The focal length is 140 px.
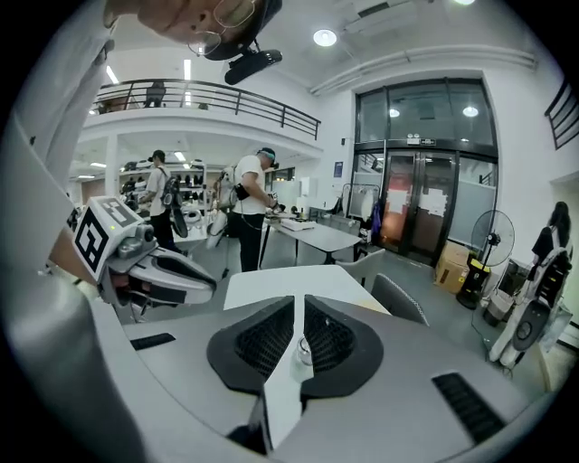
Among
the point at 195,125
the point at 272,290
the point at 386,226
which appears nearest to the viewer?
the point at 272,290

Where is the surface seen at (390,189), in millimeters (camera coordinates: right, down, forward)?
(2278, -995, 2814)

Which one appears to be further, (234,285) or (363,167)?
(363,167)

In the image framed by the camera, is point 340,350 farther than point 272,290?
No

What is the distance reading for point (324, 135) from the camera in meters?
3.806

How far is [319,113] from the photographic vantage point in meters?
3.769

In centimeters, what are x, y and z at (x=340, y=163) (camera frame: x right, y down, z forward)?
(129.1, -193.4, 355.7)

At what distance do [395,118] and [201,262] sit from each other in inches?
206.99

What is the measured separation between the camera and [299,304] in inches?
19.02

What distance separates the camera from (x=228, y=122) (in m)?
2.374

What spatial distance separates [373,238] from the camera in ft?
10.251

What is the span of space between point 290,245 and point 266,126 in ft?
9.825

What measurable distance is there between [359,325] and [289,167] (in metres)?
5.321

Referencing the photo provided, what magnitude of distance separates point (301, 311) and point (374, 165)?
3855 millimetres

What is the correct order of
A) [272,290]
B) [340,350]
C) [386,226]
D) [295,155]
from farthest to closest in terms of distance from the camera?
[295,155] > [386,226] > [272,290] > [340,350]

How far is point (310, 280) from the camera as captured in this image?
63.2 centimetres

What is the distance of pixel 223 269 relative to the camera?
1960 mm

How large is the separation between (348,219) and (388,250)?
4.216 ft

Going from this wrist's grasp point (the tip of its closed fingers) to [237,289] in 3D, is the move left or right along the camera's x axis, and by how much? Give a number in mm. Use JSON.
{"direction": "left", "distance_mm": 241}

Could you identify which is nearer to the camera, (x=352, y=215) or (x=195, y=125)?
(x=195, y=125)

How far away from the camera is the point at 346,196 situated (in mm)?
3591

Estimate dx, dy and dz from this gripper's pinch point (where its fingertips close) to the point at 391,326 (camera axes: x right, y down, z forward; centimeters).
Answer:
(5.9, -0.1, -5.1)

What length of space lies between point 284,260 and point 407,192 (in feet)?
10.058

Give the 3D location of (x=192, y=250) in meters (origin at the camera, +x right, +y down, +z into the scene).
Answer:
(-2.108, 0.394, 2.385)

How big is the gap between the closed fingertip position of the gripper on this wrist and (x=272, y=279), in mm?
554

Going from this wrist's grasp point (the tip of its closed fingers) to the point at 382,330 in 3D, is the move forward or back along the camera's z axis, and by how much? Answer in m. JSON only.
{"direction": "back", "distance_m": 0.052}

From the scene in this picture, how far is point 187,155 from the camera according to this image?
2963mm
